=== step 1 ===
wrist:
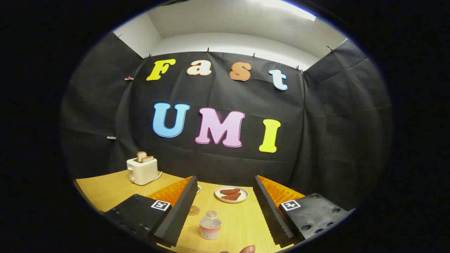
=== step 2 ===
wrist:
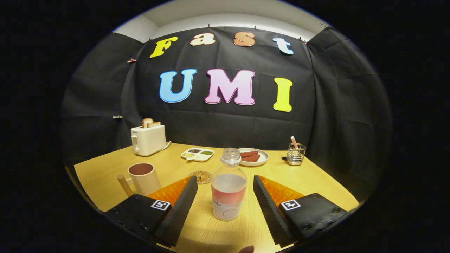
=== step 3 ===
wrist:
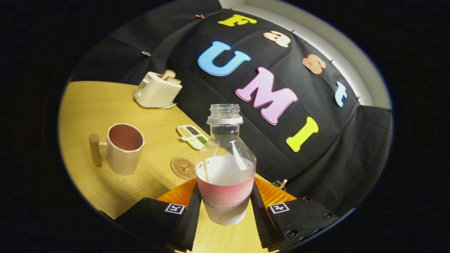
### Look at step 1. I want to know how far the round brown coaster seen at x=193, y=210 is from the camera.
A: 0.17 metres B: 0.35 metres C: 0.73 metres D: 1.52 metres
B

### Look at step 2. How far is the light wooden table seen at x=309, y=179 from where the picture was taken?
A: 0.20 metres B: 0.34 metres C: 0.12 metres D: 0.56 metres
B

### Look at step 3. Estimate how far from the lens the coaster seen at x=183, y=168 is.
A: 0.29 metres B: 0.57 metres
A

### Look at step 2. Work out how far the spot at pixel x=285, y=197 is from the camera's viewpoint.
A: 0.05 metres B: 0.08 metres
B

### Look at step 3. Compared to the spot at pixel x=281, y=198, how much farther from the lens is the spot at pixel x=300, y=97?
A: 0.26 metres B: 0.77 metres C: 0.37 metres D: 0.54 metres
D

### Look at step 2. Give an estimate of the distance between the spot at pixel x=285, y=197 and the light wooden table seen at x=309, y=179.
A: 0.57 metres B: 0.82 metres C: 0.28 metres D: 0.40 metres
D

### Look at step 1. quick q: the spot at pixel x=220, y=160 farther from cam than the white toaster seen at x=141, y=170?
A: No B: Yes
B

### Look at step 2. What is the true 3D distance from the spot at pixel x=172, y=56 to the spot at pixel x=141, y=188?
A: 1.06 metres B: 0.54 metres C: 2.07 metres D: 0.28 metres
A

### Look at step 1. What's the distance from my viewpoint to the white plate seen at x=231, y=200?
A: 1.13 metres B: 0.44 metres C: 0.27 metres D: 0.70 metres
B

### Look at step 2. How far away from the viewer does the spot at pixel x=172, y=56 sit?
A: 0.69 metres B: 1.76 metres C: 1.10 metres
A

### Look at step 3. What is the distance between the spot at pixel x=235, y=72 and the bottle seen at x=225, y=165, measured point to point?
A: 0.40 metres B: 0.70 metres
B

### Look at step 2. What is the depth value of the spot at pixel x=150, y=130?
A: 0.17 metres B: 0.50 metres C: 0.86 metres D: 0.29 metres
B

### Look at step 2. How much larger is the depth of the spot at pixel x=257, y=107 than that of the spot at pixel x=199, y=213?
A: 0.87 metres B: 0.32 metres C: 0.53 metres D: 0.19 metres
C

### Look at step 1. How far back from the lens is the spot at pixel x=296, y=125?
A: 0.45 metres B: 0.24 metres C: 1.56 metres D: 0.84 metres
D

